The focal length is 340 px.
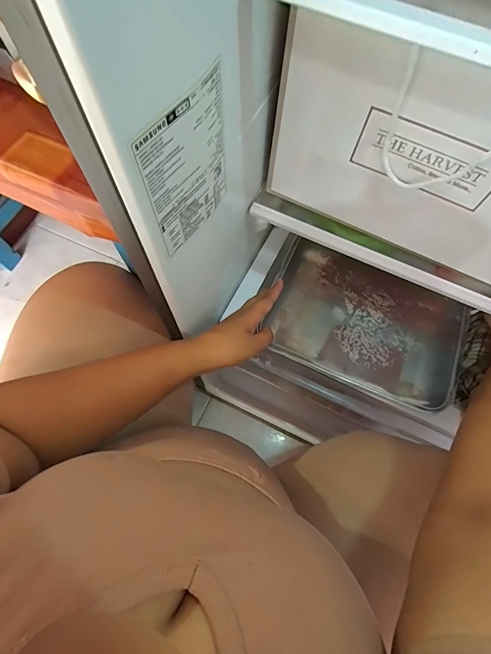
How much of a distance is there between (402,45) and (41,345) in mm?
431

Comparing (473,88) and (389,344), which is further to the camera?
(389,344)

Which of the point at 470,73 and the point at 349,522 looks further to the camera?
the point at 349,522

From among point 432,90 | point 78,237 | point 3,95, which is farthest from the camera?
point 78,237

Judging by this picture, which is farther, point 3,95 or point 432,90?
point 3,95

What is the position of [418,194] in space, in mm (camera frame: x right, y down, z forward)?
(160, -122, 314)

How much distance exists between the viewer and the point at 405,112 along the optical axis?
0.853 feet

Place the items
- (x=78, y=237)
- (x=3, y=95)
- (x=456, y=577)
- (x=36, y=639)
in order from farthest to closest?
(x=78, y=237)
(x=3, y=95)
(x=456, y=577)
(x=36, y=639)

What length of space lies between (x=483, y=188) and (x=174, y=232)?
251 millimetres

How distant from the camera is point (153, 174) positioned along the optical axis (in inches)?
7.83

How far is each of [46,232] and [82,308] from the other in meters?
0.663

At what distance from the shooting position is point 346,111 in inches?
10.91

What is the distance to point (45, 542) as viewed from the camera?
0.184 meters

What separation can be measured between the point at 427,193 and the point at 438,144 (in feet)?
0.150

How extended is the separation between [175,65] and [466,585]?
0.385m

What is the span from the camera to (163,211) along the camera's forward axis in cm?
22.9

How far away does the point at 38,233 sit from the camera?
0.922 metres

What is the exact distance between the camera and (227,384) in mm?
703

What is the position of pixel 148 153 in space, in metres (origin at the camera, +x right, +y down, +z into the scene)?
(-0.053, -0.095, 0.185)

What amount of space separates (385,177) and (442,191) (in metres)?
0.049

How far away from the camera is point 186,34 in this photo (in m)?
0.226

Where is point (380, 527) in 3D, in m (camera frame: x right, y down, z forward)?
(0.141, 0.210, 0.356)

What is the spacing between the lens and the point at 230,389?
71.0 cm
